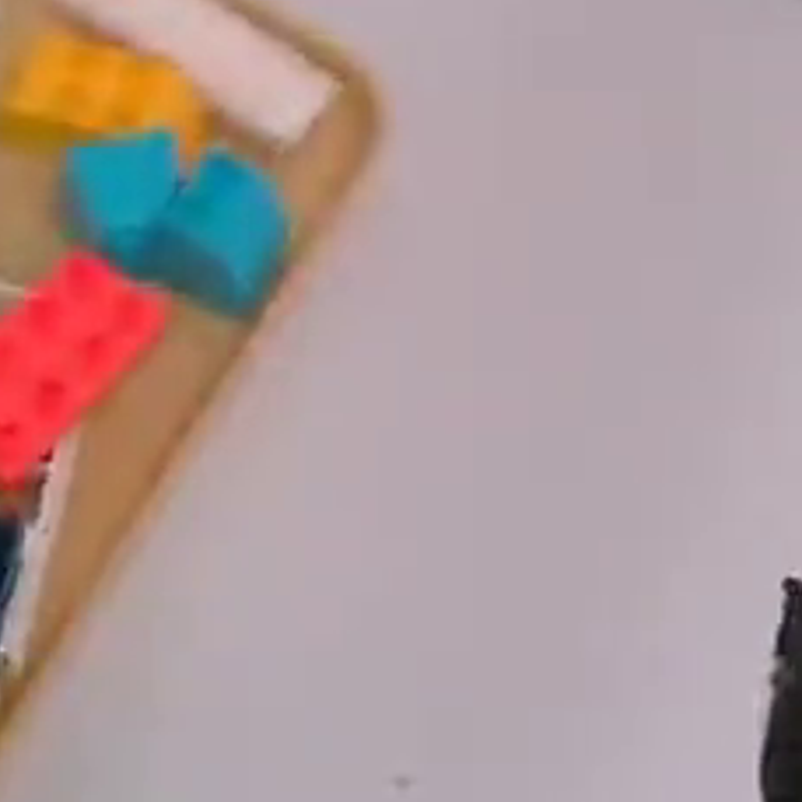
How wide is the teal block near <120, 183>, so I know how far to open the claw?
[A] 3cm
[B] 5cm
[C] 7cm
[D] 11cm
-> A
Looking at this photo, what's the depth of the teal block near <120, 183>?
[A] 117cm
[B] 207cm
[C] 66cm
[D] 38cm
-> D
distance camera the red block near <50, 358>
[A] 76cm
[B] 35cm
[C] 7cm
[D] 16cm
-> B
